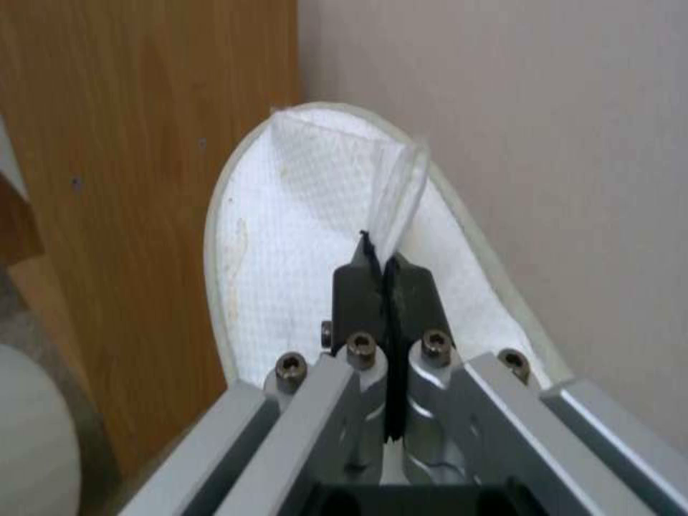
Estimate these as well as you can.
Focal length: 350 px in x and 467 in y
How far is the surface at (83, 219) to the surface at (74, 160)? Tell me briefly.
approx 42 millimetres
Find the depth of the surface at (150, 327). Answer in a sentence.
The surface at (150, 327) sits about 407 millimetres away.
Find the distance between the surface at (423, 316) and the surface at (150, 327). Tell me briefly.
~395 millimetres
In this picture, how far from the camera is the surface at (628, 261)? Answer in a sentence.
I'd say 375 millimetres.
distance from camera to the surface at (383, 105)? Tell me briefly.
525 millimetres, roughly.
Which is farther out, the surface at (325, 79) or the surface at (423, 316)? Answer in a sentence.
The surface at (325, 79) is farther.
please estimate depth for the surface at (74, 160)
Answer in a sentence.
That's 305 millimetres.
